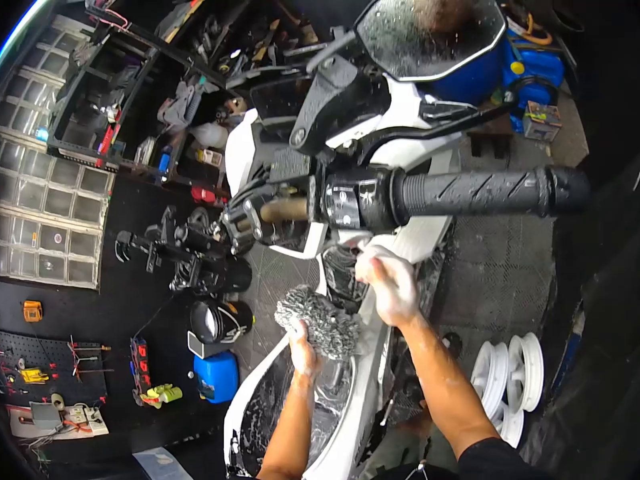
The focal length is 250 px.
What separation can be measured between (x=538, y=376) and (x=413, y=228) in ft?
2.752

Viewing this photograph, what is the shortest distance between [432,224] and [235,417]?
0.901 meters

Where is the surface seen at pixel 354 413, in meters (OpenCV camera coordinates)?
(0.093, 0.503, 0.583)

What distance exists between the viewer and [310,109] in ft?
0.546

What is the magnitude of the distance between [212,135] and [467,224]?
1693 millimetres

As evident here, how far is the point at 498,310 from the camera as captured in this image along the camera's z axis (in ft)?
3.229

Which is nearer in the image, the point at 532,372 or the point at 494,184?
the point at 494,184

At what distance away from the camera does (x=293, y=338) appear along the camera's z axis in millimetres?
490

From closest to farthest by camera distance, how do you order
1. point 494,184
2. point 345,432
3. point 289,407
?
1. point 494,184
2. point 289,407
3. point 345,432

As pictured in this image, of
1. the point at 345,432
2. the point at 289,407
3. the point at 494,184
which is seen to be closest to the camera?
the point at 494,184

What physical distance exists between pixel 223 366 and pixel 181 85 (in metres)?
2.011

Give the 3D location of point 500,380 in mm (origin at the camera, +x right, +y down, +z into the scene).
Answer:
(709, 562, 661)

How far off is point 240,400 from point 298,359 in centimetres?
46.0

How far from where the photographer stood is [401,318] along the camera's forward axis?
310 mm

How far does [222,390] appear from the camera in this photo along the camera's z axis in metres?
1.668

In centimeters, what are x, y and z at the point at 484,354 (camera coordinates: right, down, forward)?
(78.1, 55.2, 89.3)

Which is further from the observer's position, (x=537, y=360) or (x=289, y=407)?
(x=537, y=360)

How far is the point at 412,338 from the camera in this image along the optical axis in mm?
322

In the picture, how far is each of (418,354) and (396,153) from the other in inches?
11.41

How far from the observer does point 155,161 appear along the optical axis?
124.4cm

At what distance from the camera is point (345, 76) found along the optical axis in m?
0.147

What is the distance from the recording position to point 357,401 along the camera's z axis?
0.602 m
